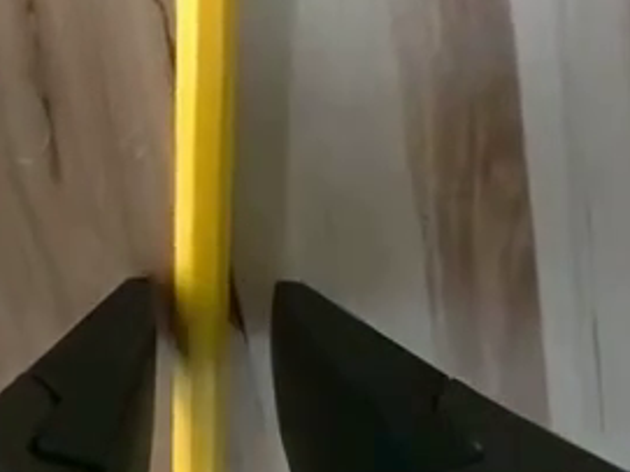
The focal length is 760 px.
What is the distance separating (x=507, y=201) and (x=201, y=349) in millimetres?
49

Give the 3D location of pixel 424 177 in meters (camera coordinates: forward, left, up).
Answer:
(0.111, -0.015, 0.008)

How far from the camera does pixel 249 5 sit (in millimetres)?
97

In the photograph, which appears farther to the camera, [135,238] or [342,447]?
[135,238]

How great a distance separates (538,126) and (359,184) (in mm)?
26

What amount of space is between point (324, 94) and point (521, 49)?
2.8cm

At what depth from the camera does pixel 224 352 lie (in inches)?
4.29

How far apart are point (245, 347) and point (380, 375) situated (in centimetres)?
3.7

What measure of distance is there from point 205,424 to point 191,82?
0.159ft

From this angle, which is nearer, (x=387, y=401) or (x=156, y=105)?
(x=387, y=401)

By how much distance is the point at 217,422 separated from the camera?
110mm

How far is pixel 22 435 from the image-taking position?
0.061 metres

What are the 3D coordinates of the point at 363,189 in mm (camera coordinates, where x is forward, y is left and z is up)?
(110, -6, 7)

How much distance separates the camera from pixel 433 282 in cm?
11.7

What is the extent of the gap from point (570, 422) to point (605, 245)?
0.097 ft

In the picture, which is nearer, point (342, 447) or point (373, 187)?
point (342, 447)

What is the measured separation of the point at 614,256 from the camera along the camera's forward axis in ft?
0.402

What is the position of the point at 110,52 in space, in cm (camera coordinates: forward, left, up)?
(9.5, 2.7, 2.4)

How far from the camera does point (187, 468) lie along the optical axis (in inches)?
4.35

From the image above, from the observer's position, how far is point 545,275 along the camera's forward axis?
12.1 centimetres

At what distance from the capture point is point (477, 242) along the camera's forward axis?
0.117 meters
